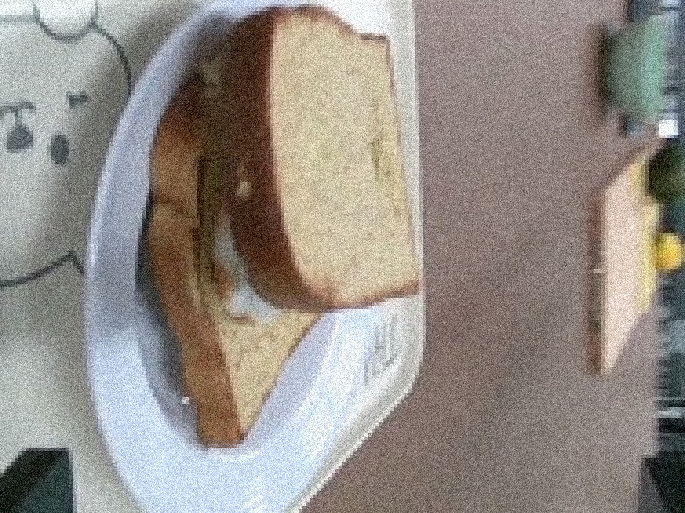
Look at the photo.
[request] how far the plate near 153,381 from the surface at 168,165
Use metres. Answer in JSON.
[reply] {"estimate_m": 0.096}
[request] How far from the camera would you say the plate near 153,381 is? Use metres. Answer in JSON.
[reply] {"estimate_m": 0.378}
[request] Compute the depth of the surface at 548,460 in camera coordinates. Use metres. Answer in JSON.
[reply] {"estimate_m": 1.004}
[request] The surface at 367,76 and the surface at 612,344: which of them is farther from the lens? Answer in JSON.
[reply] {"estimate": "surface at 612,344"}
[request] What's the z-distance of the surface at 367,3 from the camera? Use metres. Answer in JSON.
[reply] {"estimate_m": 0.531}
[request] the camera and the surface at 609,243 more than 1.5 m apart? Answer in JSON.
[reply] {"estimate": false}
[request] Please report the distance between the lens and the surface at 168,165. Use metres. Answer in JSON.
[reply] {"estimate_m": 0.323}
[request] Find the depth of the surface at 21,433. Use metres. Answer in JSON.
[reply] {"estimate_m": 0.334}
